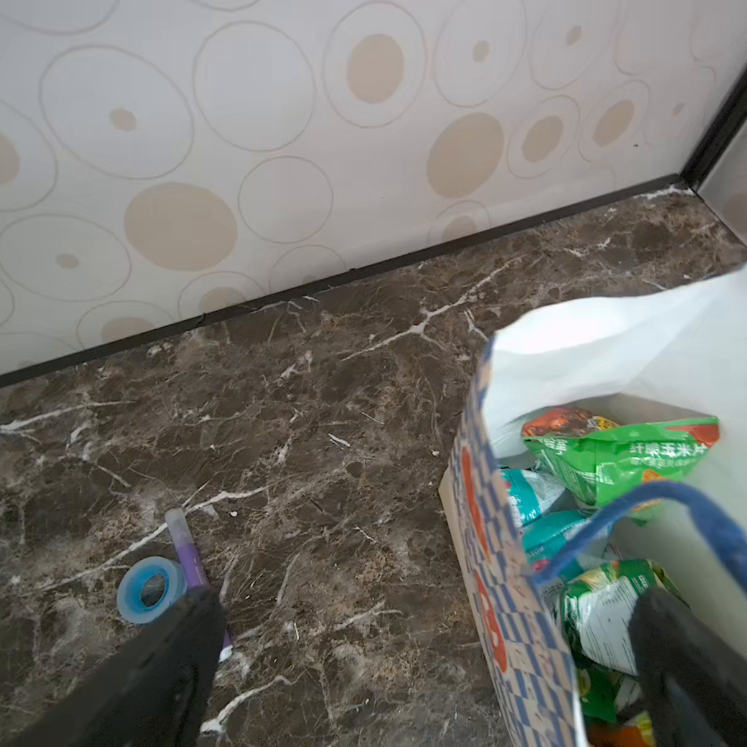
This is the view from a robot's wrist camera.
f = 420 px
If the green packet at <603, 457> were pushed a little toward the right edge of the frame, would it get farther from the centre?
Yes
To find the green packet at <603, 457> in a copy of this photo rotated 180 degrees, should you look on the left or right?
Left
